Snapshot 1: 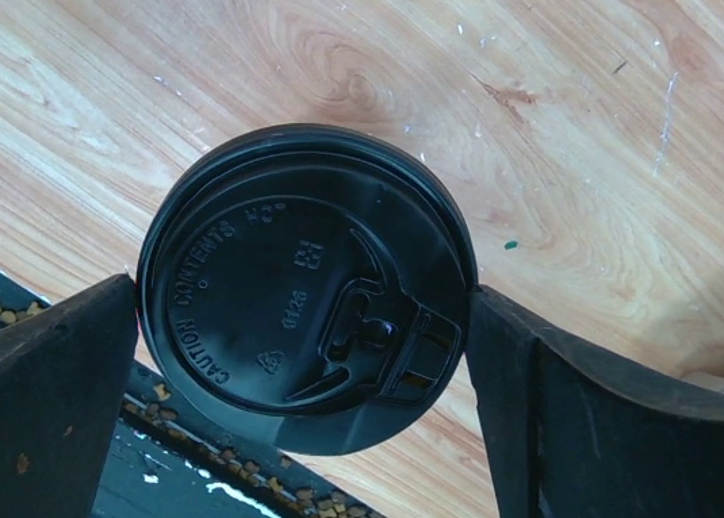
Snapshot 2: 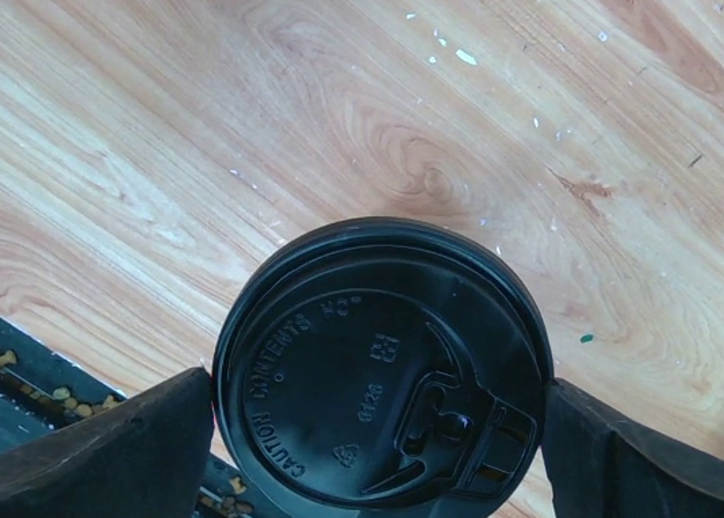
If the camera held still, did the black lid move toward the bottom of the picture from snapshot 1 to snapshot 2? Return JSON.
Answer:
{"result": "yes"}
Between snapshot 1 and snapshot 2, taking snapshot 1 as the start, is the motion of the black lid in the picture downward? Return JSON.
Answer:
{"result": "yes"}
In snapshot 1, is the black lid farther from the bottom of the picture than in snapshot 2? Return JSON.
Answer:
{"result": "yes"}
